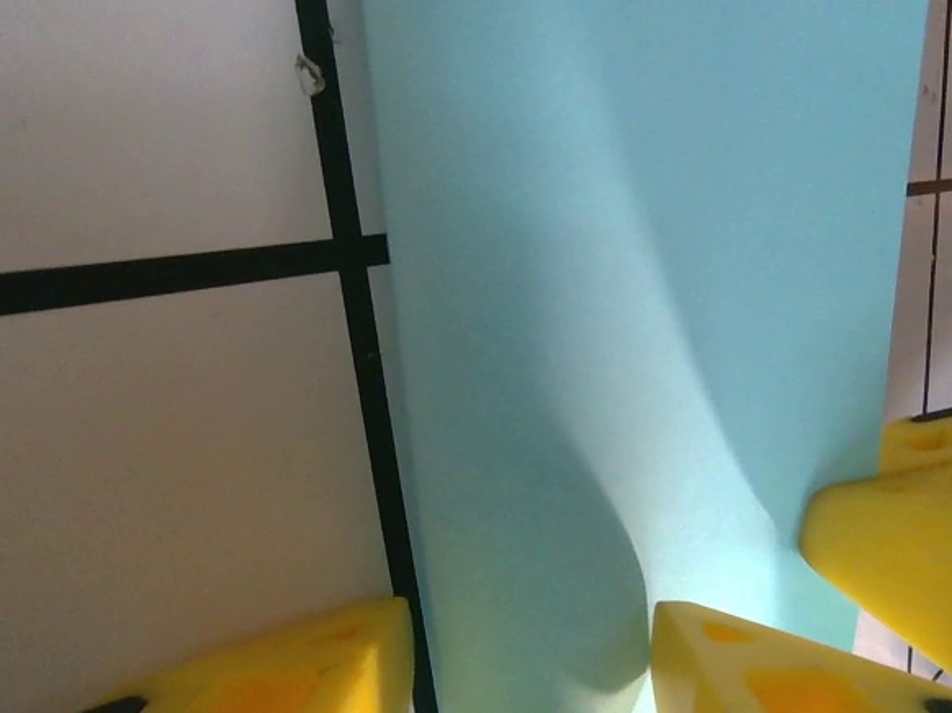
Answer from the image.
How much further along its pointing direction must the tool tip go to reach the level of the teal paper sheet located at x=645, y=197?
2.6 centimeters.
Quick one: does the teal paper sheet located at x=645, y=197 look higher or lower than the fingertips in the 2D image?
Higher.
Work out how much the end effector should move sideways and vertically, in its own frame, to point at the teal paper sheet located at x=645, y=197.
Right by 1.6 centimeters and up by 5.7 centimeters.
